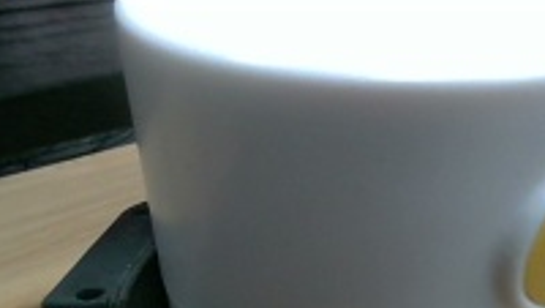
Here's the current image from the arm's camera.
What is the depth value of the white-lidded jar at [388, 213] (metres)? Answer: 0.047 metres
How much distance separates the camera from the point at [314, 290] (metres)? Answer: 0.052 metres
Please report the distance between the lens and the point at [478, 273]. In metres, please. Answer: 0.049 metres
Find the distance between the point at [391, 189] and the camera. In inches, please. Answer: 1.8 inches
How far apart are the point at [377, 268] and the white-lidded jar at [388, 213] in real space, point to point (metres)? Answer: 0.005 metres
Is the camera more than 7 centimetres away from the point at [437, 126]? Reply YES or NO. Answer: NO
